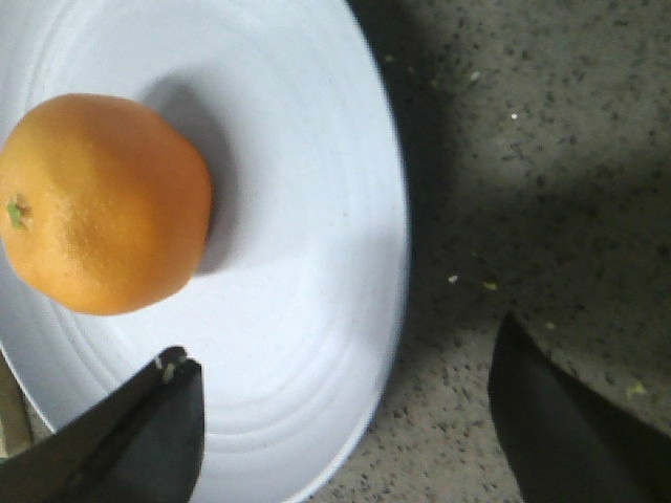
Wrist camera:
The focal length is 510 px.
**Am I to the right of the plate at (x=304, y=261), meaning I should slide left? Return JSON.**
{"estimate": true}

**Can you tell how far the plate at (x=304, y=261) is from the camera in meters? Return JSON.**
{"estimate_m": 0.181}

